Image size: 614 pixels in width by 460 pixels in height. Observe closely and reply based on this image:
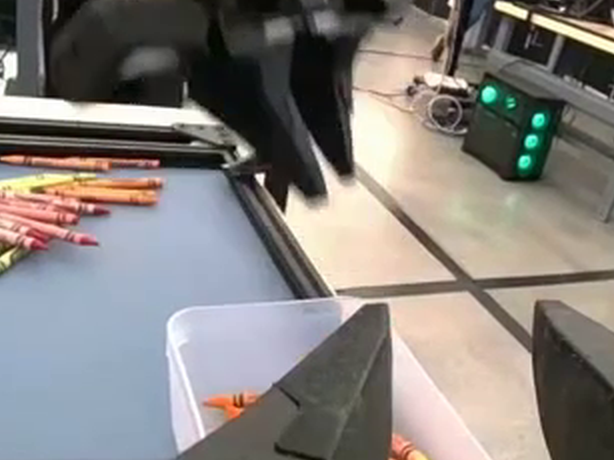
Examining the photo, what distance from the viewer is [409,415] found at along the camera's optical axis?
36.1cm

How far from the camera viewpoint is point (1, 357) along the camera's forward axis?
0.410 metres

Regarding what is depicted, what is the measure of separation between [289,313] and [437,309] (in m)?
1.788

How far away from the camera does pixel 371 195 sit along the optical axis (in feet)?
9.459

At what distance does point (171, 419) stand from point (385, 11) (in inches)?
10.04

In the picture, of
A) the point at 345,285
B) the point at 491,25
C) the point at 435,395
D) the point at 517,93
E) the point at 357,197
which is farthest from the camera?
the point at 491,25

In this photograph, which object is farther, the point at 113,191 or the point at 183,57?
the point at 113,191

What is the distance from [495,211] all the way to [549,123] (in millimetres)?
688

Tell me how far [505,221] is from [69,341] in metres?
2.671

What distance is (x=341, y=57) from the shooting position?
0.319 meters

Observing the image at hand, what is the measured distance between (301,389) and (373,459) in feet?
0.058

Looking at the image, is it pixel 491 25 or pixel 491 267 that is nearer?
pixel 491 267

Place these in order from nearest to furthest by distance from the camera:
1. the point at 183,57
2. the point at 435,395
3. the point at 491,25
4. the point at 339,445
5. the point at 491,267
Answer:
1. the point at 339,445
2. the point at 183,57
3. the point at 435,395
4. the point at 491,267
5. the point at 491,25

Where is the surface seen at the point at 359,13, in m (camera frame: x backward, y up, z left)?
(-0.322, 0.109, -0.027)

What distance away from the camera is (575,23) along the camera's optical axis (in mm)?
3236

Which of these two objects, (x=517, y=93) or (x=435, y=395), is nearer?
(x=435, y=395)

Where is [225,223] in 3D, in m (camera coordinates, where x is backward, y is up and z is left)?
(-0.609, 0.007, 0.072)

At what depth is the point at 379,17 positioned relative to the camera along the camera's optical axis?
12.90 inches

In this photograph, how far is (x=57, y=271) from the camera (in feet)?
1.636

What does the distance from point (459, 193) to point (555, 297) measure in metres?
0.910

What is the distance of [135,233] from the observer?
568 millimetres

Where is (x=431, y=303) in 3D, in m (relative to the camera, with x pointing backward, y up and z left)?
(-2.136, -0.244, -0.420)

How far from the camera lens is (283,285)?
20.87 inches
